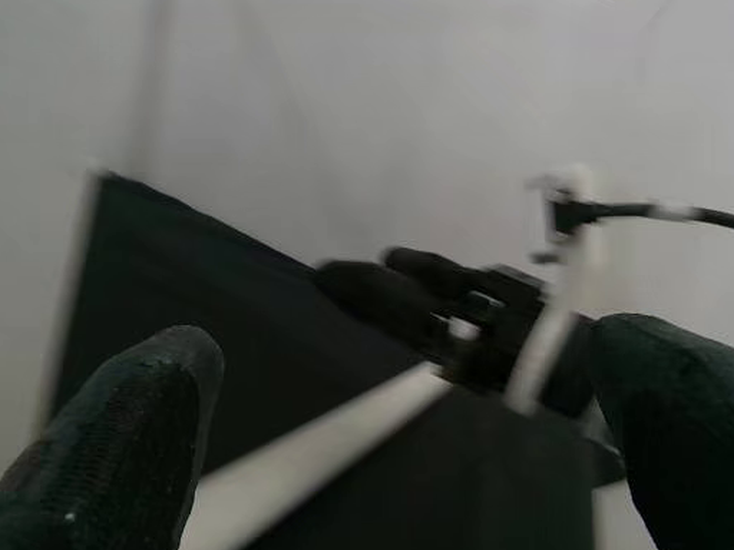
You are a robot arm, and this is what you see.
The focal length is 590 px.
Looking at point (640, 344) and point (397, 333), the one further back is point (397, 333).
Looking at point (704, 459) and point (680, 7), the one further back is point (680, 7).
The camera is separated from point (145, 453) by 7.0 cm.
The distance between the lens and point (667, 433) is 7.7 cm.
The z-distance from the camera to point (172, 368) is 8.0 cm.
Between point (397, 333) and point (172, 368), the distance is 19.4 cm.
